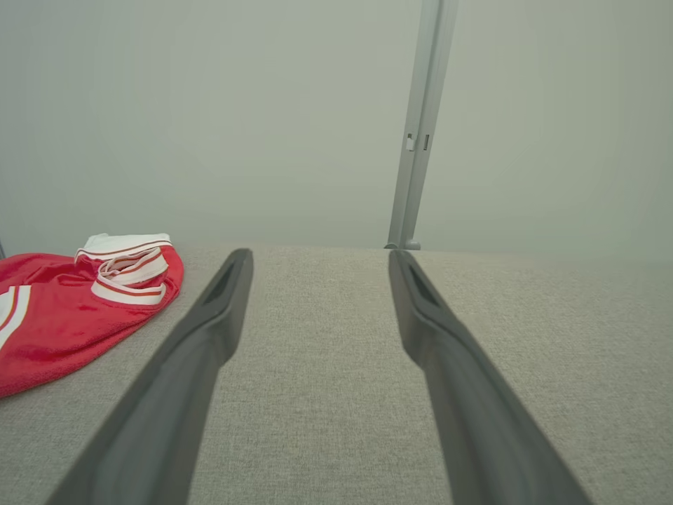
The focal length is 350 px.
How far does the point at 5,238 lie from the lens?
2.516 feet

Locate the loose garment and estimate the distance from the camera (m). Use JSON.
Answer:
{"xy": [36, 322], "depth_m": 0.274}

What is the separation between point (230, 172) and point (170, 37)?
0.288 m

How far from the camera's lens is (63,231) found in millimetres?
776

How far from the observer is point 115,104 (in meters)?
0.672

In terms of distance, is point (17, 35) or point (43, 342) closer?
point (43, 342)

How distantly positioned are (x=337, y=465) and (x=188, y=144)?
703mm

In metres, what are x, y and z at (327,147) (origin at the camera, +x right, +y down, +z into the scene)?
(-0.019, -0.235, 0.760)

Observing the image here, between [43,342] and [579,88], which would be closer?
[43,342]

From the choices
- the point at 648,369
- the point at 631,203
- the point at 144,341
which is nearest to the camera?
the point at 144,341

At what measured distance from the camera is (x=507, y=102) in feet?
2.502

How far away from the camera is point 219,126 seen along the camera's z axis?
0.715m

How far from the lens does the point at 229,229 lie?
81.8cm

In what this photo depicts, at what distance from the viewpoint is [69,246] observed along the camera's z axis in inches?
31.17

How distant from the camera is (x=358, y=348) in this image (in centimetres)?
31.8

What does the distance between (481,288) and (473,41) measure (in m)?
0.559

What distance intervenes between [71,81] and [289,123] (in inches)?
18.06

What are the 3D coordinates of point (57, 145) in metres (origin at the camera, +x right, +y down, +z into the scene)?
(-0.615, -0.236, 0.690)
